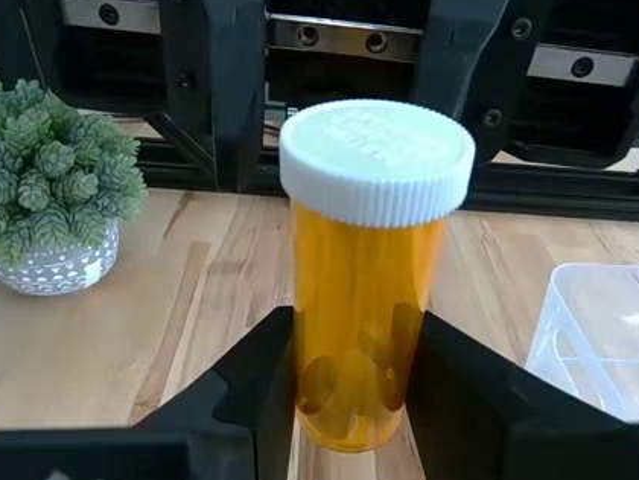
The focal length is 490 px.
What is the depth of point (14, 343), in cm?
32.5
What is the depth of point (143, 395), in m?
0.302
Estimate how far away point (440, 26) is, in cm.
11.9
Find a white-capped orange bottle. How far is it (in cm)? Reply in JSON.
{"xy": [376, 156], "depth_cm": 7.1}
